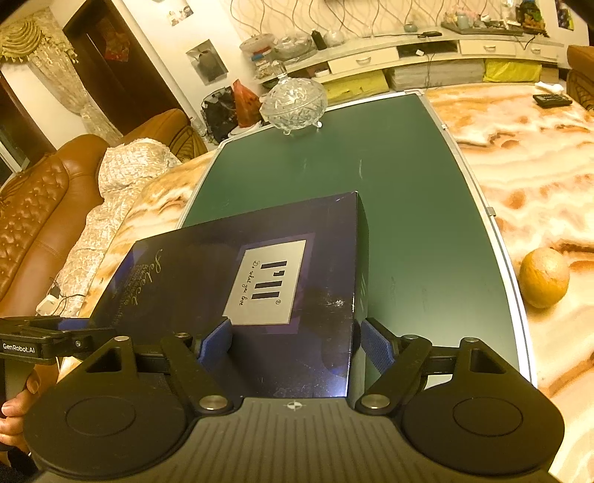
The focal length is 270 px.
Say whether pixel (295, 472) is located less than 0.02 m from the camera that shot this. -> no
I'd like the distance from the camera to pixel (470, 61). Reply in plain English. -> The camera's distance to pixel (470, 61) comes out to 1.21 m.
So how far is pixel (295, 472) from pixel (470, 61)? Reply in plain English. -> Measured in 3D, the distance from pixel (295, 472) to pixel (470, 61) is 2.11 m.
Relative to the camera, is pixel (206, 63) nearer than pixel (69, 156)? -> no
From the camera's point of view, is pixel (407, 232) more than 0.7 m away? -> no
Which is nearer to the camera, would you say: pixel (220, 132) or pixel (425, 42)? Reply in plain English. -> When pixel (220, 132) and pixel (425, 42) are compared by distance to the camera, the closer is pixel (425, 42).
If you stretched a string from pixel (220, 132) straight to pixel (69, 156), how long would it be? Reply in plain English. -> The distance of pixel (220, 132) from pixel (69, 156) is about 1.15 m.
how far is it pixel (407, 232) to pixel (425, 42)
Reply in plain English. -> A straight line from pixel (407, 232) to pixel (425, 42) would be 1.75 m long.
